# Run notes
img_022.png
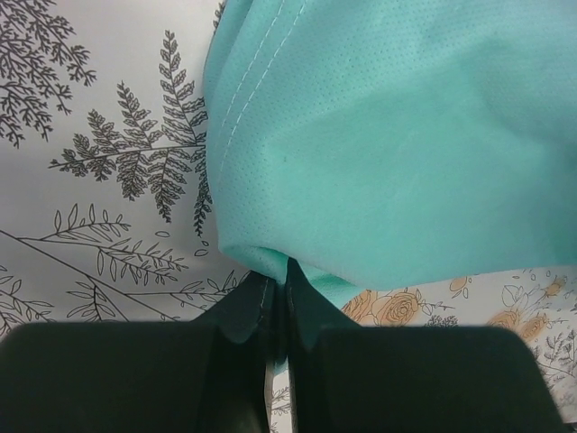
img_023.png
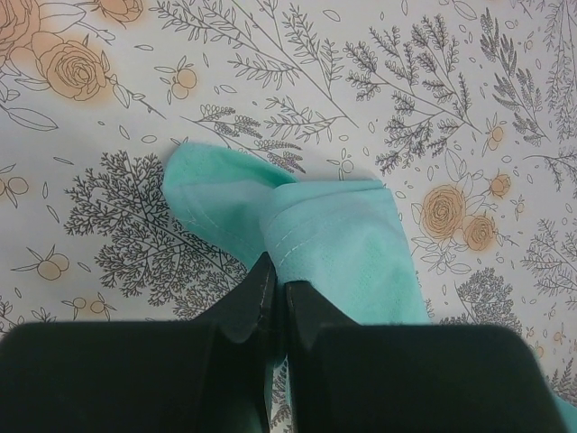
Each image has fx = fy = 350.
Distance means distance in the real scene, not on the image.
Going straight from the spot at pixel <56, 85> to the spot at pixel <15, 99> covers 18mm.
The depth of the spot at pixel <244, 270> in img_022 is 149mm.
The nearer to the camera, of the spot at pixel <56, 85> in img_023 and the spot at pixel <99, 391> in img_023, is the spot at pixel <99, 391> in img_023.
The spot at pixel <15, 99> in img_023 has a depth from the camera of 161mm.
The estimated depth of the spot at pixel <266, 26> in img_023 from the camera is 193mm.
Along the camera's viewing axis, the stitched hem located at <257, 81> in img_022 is 108mm out.
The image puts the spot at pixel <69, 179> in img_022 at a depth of 111mm.
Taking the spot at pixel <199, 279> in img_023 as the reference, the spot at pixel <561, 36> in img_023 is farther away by 59mm.
